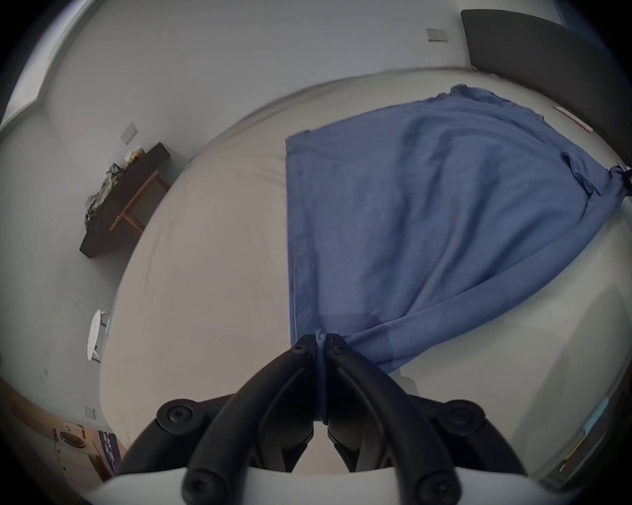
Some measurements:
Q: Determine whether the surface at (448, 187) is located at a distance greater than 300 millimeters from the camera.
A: No.
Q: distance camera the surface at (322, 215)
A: 223 millimeters.
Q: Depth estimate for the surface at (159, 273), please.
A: 318 millimeters.
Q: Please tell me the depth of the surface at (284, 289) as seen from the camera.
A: 193 millimeters.
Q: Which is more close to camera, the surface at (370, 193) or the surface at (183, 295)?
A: The surface at (370, 193).
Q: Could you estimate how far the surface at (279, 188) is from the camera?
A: 308 millimeters.
